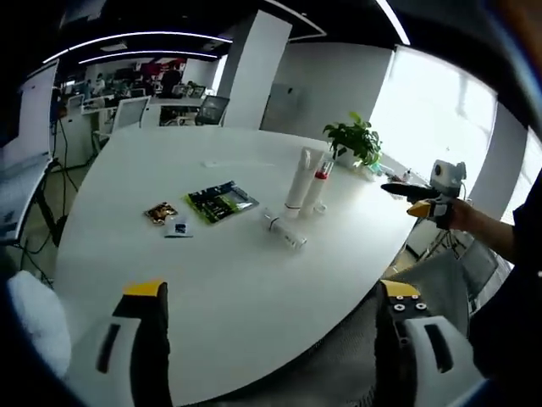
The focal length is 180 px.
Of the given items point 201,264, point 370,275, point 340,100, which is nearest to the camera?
point 201,264

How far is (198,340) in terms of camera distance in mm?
171

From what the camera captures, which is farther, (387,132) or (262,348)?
(387,132)

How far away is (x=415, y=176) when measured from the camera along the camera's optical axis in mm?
1796

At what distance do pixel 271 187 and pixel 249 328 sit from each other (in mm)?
421

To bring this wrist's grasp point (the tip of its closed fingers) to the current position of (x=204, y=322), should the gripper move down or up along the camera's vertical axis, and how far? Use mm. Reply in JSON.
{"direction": "down", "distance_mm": 117}

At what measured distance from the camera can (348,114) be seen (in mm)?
2388

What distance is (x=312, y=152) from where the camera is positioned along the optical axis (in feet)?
1.212

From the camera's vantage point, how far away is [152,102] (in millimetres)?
1730

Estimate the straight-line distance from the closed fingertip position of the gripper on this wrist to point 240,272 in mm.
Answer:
186

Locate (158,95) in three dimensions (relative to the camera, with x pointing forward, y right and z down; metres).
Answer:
(2.472, -2.265, -2.114)

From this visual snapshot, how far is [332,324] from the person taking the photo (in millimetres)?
240

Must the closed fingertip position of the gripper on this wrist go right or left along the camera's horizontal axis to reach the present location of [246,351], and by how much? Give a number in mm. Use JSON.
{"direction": "left", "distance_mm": 35}

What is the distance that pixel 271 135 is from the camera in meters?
1.210

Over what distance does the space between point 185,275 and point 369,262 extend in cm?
41.6

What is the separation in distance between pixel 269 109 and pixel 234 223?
151.15 inches

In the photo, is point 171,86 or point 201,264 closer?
point 201,264

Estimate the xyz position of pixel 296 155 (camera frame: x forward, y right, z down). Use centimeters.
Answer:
(94.5, 12.1, -26.1)

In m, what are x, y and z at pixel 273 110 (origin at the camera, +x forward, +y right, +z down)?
(3.508, -0.012, -2.009)

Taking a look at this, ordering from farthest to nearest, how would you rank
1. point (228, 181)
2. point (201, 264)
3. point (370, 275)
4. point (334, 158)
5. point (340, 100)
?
point (340, 100)
point (334, 158)
point (228, 181)
point (370, 275)
point (201, 264)

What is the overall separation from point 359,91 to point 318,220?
2.696m

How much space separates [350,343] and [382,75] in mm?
3028

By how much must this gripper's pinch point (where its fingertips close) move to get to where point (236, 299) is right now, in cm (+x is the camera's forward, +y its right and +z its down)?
(12.0, -5.6, 9.8)

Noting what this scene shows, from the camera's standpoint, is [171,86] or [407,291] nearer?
[407,291]

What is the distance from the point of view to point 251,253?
330 millimetres

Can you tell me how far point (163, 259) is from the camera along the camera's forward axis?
255 millimetres

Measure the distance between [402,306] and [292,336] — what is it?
8.34 inches
